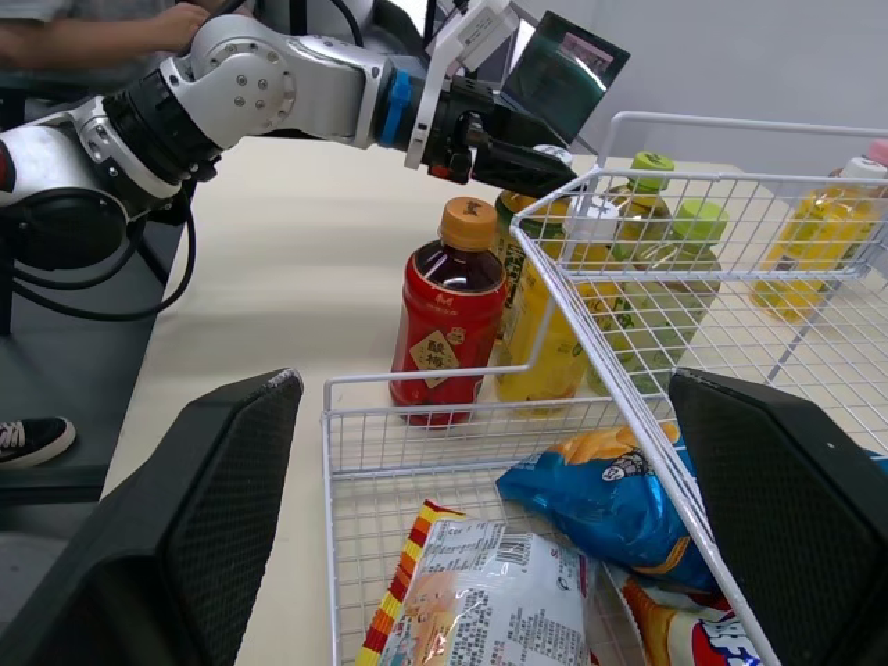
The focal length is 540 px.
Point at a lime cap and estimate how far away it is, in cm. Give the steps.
Position in the image: (701, 221)
Opposite edges: (678, 213), (724, 229)
Span in the image = √((724 − 678)² + (229 − 213)²) = 49 px
Real span ≈ 3.0 cm
Depth = focal length × real span / span in the image = 540 × 3.0 / 49 = 33.1 cm
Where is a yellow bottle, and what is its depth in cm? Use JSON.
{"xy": [837, 214], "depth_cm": 45.9}
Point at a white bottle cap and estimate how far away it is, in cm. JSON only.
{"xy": [858, 167], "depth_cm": 45.3}
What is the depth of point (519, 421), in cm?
37.8
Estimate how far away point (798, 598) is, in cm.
6.8
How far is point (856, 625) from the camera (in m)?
0.060
